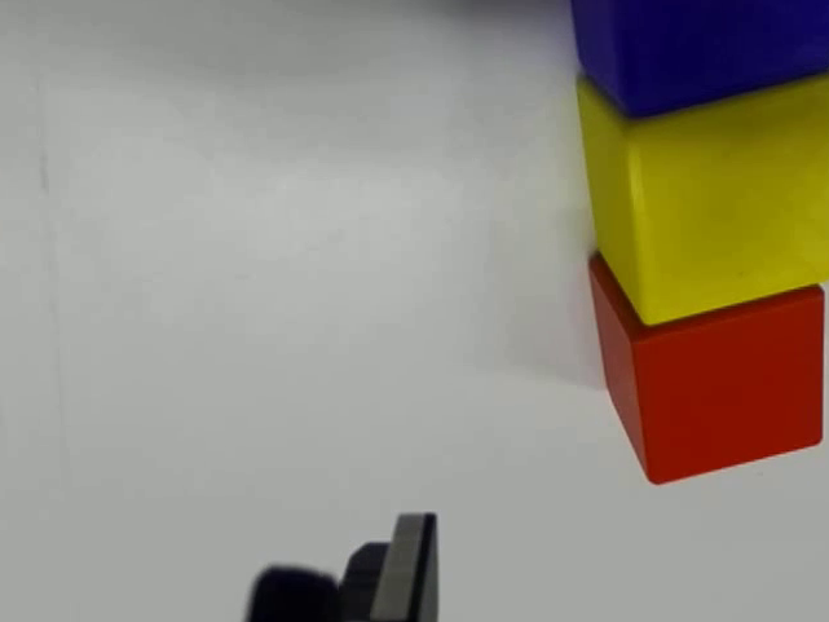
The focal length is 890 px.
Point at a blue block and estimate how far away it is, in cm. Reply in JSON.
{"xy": [696, 38], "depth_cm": 18.1}
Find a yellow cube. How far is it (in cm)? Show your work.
Pixel: (718, 173)
Edges: (711, 104), (717, 308)
Span in the image = √((717 - 711)² + (308 - 104)²) = 204 px
Actual span ≈ 4.8 cm
Depth = focal length · actual span / span in the image = 890 · 4.8 / 204 = 20.9 cm
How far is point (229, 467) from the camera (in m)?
0.28
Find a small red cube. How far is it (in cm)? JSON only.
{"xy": [713, 374], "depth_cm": 22.8}
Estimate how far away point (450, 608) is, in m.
0.33
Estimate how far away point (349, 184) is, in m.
0.24
